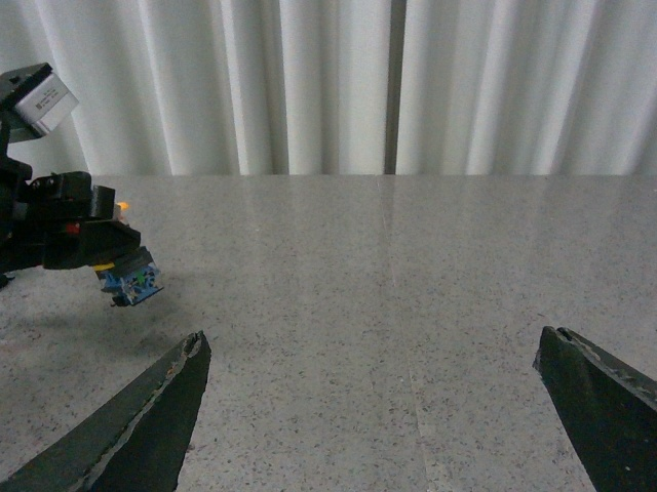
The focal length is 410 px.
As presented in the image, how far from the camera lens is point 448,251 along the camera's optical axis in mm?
461

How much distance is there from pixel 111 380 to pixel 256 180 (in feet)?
1.362

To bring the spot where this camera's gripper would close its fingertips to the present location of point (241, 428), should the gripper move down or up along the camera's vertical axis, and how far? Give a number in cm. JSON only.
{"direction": "down", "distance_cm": 9.3}

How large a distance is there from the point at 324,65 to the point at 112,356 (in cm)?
51.6

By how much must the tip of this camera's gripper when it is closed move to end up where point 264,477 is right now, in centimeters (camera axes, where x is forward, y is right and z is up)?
(13.5, -4.5, -10.9)

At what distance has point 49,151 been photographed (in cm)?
69.9

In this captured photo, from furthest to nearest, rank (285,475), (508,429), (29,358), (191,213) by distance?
(191,213), (29,358), (508,429), (285,475)

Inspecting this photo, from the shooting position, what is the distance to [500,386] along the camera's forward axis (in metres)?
0.293

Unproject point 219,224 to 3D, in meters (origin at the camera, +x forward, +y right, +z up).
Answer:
(0.515, -0.138, 0.033)

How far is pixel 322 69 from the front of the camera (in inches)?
25.01

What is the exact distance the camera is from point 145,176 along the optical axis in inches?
26.22

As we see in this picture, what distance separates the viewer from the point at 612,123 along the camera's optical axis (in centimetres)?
66.3

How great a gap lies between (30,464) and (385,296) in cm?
34.0

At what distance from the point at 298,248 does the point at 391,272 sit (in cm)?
11.0

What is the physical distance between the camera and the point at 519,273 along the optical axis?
423 millimetres

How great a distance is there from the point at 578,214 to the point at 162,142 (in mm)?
649

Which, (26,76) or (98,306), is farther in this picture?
(98,306)

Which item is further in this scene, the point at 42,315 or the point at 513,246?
the point at 513,246

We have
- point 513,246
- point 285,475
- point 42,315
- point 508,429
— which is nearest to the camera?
point 285,475

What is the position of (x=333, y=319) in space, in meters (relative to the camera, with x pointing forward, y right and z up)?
(0.358, 0.004, -0.060)

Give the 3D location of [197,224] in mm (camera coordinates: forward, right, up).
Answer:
(515, -165, 33)

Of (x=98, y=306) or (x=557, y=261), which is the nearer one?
(x=98, y=306)

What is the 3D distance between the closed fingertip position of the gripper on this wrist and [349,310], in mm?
269

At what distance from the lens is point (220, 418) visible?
269 millimetres

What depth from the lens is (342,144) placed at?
69.7cm

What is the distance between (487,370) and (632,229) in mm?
354

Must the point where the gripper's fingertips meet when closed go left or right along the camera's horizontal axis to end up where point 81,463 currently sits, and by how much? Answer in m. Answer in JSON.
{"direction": "left", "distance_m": 0.045}
